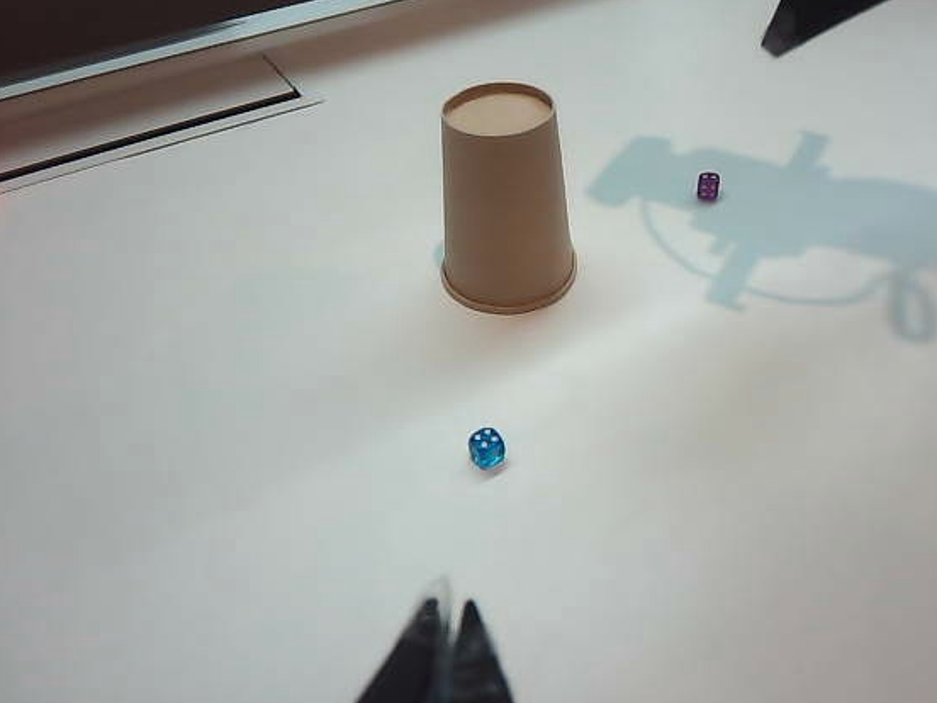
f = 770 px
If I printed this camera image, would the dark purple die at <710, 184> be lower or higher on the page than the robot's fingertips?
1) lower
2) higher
2) higher

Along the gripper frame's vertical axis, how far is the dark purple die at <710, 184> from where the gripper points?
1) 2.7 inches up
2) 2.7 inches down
2) 2.7 inches down

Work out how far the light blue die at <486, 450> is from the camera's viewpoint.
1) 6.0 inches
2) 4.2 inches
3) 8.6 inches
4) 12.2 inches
4) 12.2 inches

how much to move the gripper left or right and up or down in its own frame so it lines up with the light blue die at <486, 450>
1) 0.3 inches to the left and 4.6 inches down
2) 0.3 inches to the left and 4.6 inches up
1) 0.3 inches to the left and 4.6 inches down

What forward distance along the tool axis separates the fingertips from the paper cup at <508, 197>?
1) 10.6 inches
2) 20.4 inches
1) 10.6 inches

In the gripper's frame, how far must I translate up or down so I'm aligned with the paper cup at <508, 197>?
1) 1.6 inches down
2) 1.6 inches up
1) 1.6 inches down

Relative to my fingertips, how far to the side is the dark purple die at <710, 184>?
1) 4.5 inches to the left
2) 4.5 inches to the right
2) 4.5 inches to the right

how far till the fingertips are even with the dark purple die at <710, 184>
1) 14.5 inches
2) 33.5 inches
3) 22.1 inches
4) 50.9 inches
1) 14.5 inches

